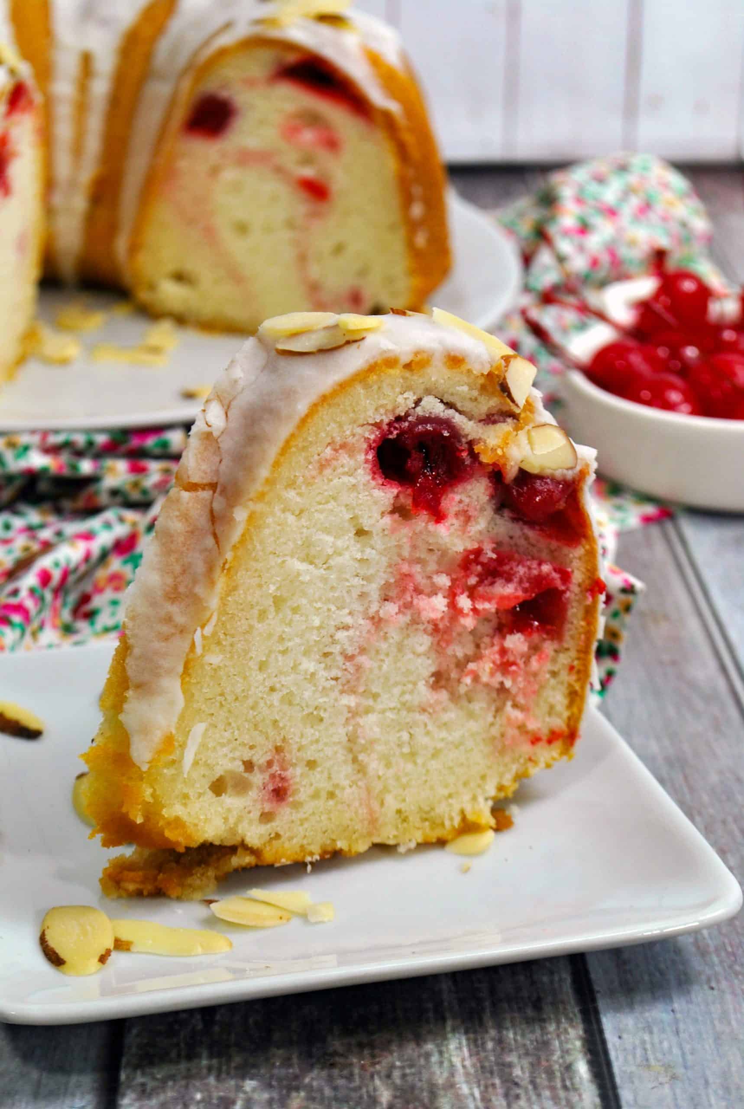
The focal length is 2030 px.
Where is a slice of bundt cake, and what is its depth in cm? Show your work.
Position in the image: (346, 607)
Edges: (177, 895), (501, 345)
Size in pixels = √((501 - 177)² + (895 - 345)²) = 638 px
Actual size ≈ 10.4 cm
Depth = focal length · actual size / size in pixels = 2030 · 10.4 / 638 = 33.1 cm
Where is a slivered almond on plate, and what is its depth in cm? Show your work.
Position in the image: (166, 939)
Edges: (114, 934), (232, 945)
Size in pixels = √((232 - 114)² + (945 - 934)²) = 119 px
Actual size ≈ 1.8 cm
Depth = focal length · actual size / size in pixels = 2030 · 1.8 / 119 = 30.7 cm
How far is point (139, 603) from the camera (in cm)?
32.1
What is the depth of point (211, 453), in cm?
31.9
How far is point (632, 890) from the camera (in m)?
0.325
